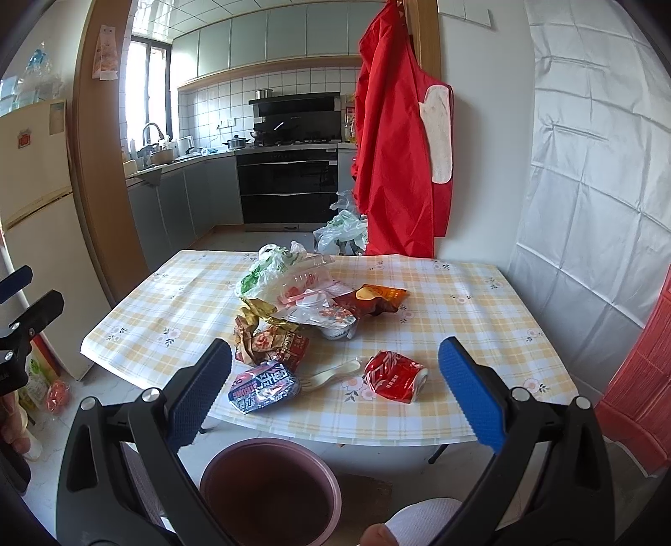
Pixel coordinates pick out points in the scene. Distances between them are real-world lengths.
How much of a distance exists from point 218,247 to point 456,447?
7.075ft

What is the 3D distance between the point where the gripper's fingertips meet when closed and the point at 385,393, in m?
0.30

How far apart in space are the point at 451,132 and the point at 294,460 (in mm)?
869

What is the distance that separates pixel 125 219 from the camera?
109.0 cm

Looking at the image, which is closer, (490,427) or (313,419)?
(490,427)

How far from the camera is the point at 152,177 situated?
1353 mm

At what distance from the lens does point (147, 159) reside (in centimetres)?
171.7

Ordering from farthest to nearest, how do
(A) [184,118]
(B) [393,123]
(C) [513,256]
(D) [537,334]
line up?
(A) [184,118], (C) [513,256], (B) [393,123], (D) [537,334]

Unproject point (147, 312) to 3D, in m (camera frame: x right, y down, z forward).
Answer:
(-0.529, 0.121, 0.578)

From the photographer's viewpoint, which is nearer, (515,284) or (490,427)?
(490,427)

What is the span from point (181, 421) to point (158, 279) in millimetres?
868

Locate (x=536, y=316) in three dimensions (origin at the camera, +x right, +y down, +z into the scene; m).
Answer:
(0.712, 0.169, 0.707)

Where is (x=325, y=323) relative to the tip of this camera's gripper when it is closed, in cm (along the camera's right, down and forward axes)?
(-2.1, 6.6, 35.6)

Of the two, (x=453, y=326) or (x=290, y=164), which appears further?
(x=290, y=164)

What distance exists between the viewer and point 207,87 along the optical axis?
2.14m

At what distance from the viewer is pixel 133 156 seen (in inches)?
64.70

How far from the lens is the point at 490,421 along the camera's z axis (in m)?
0.06

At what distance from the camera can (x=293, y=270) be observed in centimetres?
58.3

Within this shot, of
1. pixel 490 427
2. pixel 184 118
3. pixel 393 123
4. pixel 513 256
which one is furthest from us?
pixel 184 118

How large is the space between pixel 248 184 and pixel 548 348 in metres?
2.37

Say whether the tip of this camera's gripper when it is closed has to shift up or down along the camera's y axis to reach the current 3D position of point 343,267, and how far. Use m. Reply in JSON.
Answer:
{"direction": "up", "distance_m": 0.041}

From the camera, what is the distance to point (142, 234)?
134.7 centimetres

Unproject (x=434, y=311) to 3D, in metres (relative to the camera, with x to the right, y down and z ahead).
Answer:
(0.239, 0.104, 0.594)

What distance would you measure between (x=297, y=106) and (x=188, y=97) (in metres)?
1.43

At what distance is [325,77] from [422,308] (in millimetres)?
2537

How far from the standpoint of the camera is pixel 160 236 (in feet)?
5.09

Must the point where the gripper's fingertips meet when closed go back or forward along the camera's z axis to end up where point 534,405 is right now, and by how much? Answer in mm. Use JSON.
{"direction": "back", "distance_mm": 74}
